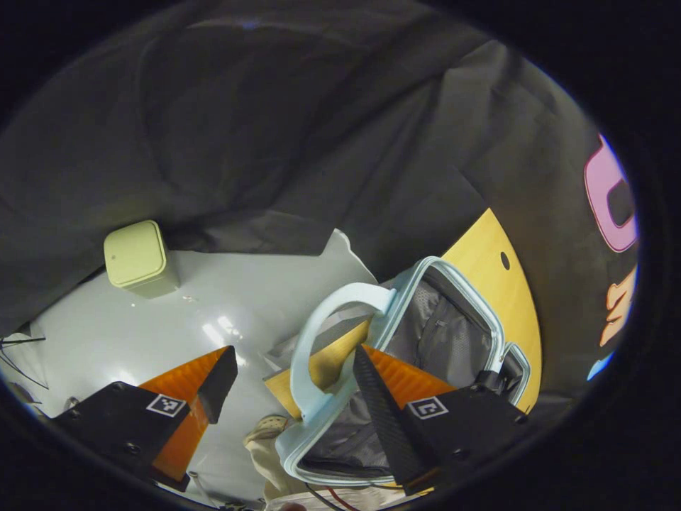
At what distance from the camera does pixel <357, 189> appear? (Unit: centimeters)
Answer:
Pixel <357, 189> sits about 85.6 centimeters away.
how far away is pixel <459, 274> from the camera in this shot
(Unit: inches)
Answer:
I'd say 10.0 inches.
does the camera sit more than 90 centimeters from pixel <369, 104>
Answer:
no
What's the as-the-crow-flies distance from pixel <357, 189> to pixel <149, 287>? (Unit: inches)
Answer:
Around 33.4 inches, point to point.
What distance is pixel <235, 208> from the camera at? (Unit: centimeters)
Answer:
I'd say 65.9 centimeters.
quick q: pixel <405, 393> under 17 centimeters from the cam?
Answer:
yes
